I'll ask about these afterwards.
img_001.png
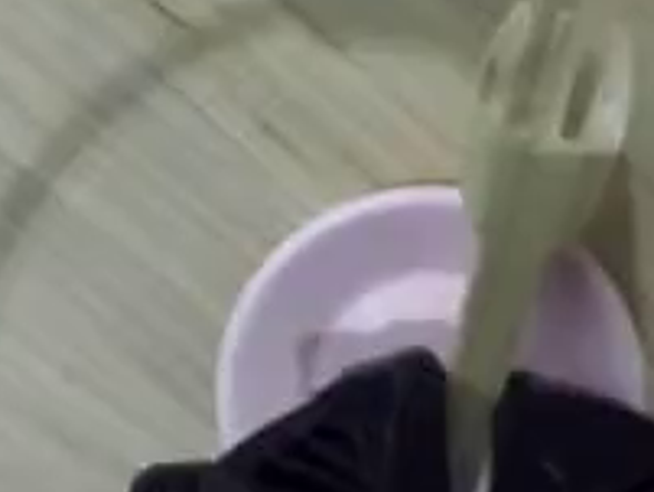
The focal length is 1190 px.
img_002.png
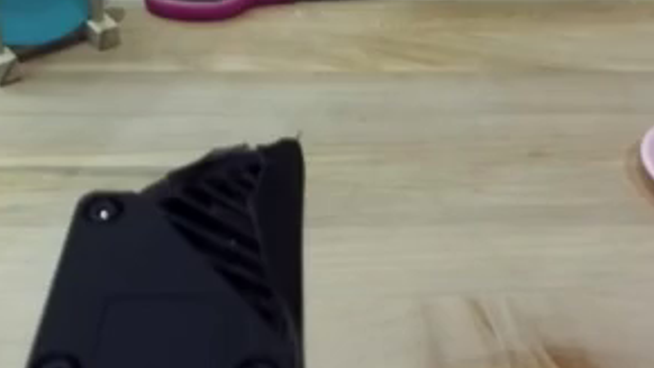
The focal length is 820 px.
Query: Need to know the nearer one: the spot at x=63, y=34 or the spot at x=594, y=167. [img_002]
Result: the spot at x=594, y=167
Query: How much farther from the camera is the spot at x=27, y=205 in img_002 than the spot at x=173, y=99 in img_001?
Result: 193 millimeters
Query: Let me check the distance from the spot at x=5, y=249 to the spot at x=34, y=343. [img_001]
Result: 19 millimeters
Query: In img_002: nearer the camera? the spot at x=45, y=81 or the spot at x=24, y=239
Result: the spot at x=24, y=239
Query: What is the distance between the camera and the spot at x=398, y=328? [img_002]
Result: 368 millimeters
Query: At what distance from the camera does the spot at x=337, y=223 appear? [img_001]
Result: 214 millimeters
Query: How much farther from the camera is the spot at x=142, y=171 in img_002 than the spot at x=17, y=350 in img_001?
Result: 203 millimeters
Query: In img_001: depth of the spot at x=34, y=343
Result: 237 millimeters
